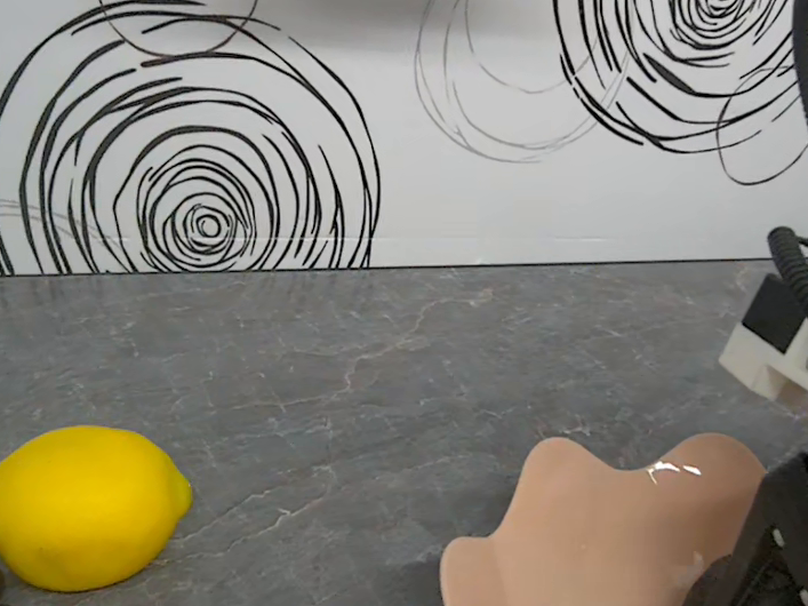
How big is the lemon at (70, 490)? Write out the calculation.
Real size: about 7.3 cm
Edges: (28, 442), (139, 569)
Size in pixels = sqrt((139 - 28)^2 + (569 - 442)^2) = 169 px
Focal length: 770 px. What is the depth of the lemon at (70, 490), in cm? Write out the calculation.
Depth = focal length * real size / size in pixels = 770 * 7.3 / 169 = 33.3 cm
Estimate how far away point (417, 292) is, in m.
0.641
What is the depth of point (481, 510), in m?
0.432
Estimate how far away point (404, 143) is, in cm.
68.4
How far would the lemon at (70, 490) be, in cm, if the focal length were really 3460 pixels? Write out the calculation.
Depth = focal length * real size / size in pixels = 3460 * 7.3 / 169 = 149.5 cm
